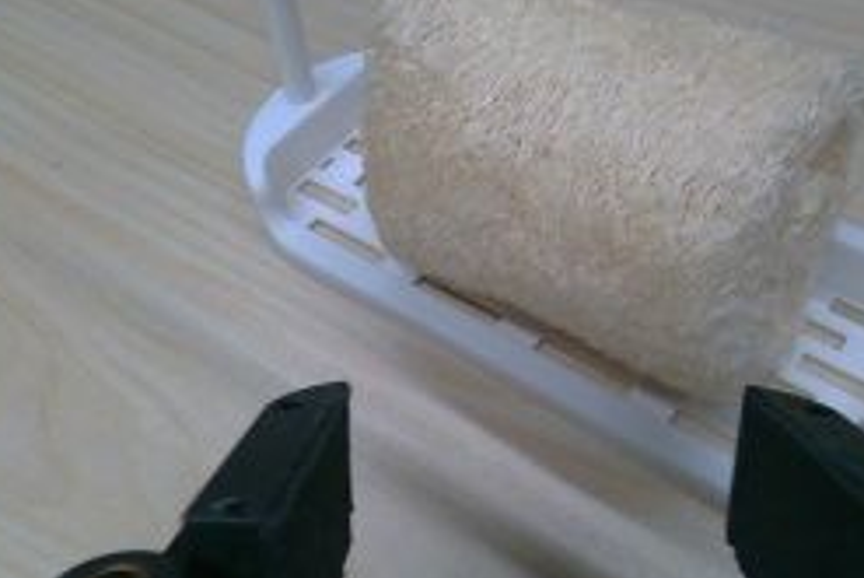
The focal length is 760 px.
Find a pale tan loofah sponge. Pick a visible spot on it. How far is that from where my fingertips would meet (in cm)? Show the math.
Where the fingertips would meet: at (527, 426), depth ≈ 11.2 cm
Pale tan loofah sponge: at (610, 134), depth ≈ 11.0 cm
Ahead = object depth − fingertip depth = 11.0 − 11.2 = -0.2 cm
Right of the fingertips ≈ 1.2 cm
Down from the fingertips ≈ -4.2 cm
Distance = √(ahead² + right² + down²) = √((-0.2)² + 1.2² + (-4.2)²) = 4.4 cm
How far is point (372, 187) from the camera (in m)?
0.138
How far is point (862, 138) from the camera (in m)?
0.194
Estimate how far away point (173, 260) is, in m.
0.179
